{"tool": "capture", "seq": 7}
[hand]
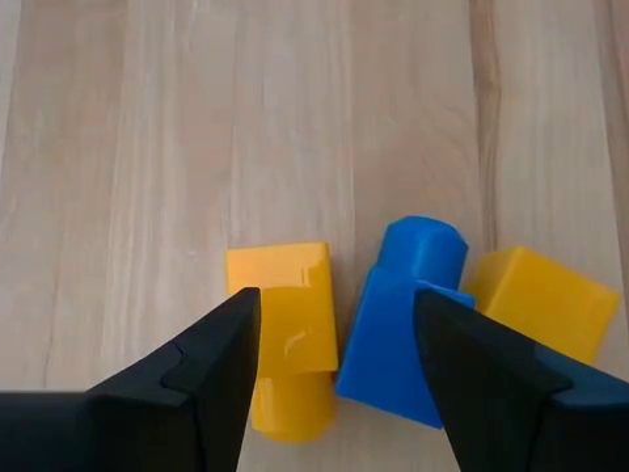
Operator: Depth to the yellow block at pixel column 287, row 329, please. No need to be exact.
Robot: 12 cm
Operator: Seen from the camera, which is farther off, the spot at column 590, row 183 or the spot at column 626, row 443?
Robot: the spot at column 590, row 183
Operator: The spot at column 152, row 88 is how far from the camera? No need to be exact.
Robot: 17 cm
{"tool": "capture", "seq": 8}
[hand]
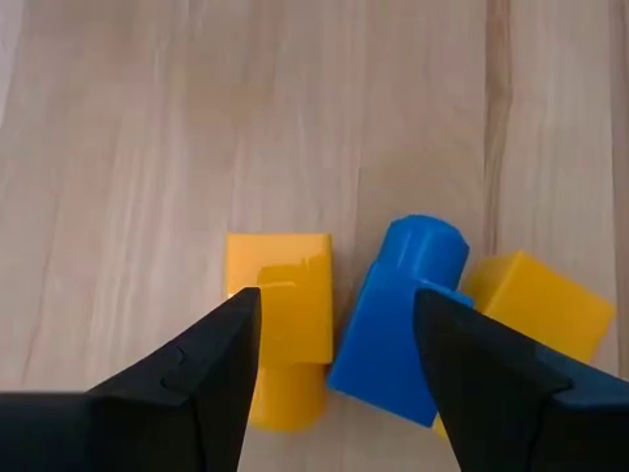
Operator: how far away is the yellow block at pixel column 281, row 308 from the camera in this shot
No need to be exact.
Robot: 12 cm
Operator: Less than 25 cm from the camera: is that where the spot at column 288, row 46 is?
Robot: yes
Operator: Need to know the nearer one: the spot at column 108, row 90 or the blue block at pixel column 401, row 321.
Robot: the blue block at pixel column 401, row 321
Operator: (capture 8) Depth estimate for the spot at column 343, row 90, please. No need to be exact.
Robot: 16 cm
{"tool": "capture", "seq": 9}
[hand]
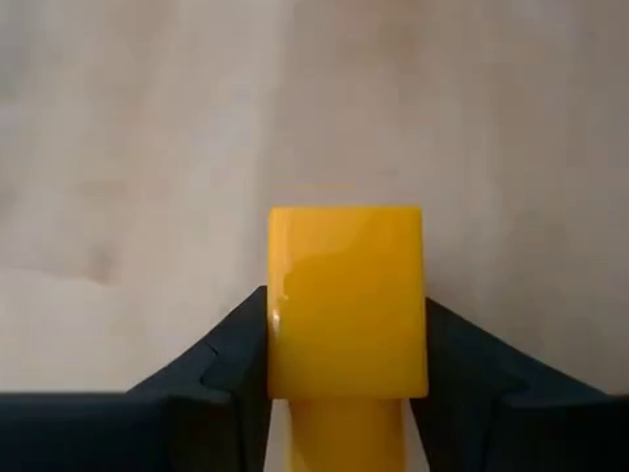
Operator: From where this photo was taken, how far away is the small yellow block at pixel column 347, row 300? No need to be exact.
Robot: 8 cm
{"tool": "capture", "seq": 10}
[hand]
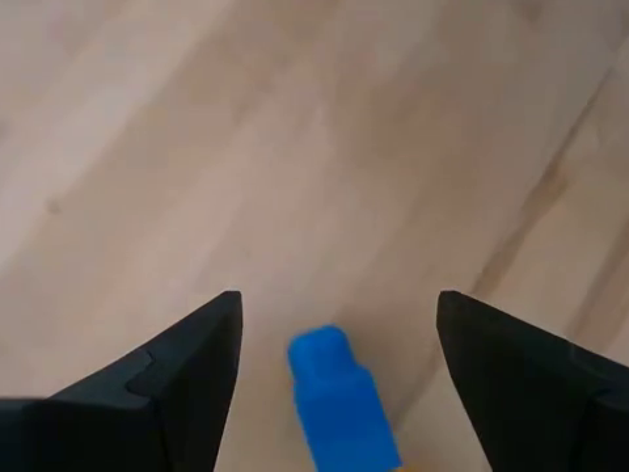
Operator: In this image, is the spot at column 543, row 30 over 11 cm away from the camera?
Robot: yes
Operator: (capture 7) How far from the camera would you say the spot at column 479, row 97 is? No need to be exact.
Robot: 16 cm
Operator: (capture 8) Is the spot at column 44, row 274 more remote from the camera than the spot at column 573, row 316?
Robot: yes
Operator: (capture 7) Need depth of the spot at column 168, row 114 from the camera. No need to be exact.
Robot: 16 cm
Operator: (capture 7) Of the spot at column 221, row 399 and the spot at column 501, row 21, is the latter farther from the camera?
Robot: yes
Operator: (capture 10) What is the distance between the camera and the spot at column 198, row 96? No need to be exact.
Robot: 22 cm
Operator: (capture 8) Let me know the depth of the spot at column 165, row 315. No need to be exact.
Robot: 15 cm
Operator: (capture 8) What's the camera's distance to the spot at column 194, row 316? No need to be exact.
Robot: 15 cm
